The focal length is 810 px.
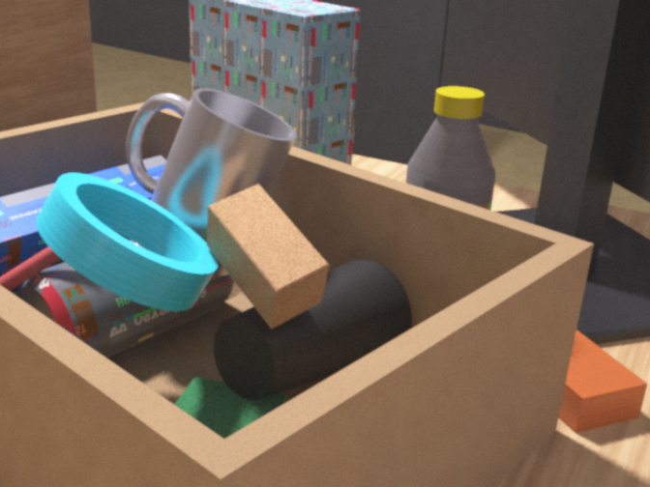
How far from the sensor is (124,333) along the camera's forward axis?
1.627ft

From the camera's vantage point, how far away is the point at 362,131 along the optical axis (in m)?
2.471

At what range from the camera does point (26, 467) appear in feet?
1.190

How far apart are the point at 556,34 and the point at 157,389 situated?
43.4 cm

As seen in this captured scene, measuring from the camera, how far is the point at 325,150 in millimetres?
697

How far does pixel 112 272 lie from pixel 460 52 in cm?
54.7

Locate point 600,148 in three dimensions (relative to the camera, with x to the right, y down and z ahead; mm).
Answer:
(202, -70, 604)

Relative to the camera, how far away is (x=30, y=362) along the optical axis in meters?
0.326

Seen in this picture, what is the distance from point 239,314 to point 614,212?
494 mm

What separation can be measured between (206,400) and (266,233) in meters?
0.099

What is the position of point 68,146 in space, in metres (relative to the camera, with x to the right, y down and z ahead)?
(-0.191, -0.072, 0.594)

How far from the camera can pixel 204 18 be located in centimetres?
72.3

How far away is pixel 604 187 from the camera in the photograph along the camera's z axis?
0.620m

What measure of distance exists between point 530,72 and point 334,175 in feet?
0.921

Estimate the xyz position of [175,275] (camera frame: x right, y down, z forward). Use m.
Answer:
(-0.075, 0.016, 0.403)

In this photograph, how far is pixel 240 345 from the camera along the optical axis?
43.9 cm

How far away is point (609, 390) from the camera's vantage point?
0.476 metres
